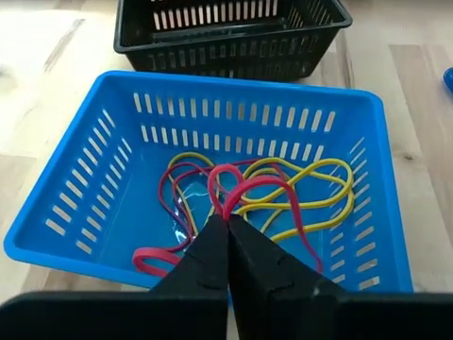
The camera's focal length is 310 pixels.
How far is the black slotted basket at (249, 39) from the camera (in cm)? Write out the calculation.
Actual span ~ 14.5 cm
Edges: (115, 40), (331, 40)
Span in the image = 331 - 115 = 216 px
Depth = focal length * actual span / span in the image = 310 * 14.5 / 216 = 20.8 cm
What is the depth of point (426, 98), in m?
0.225
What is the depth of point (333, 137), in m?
0.172
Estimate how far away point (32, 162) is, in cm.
21.8
